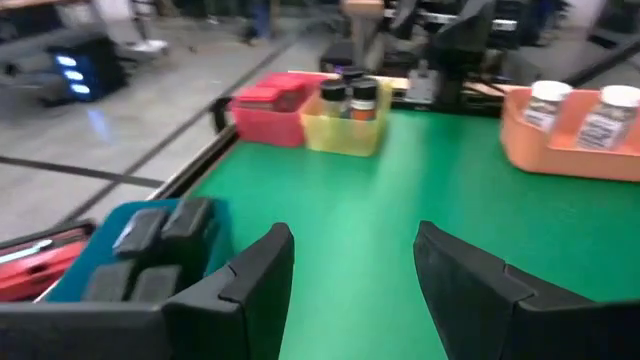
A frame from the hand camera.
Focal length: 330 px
[request] What's the minimum gripper opening that fits around the white-capped jar @ (550, 91) (centimetres)? Answer in a sentence.
[reply] I'd put it at 4.0 cm.
[request] Of the white-capped jar @ (550, 91) and the blue plastic tray @ (96, 256), which is a longer way from the camera? Tell me briefly.
[reply] The white-capped jar, by depth.
[request] Guess how far the pink tray @ (543, 153) is from the lens. Measure in centimetres. Tell me briefly.
[reply] Maybe 45.0 cm.
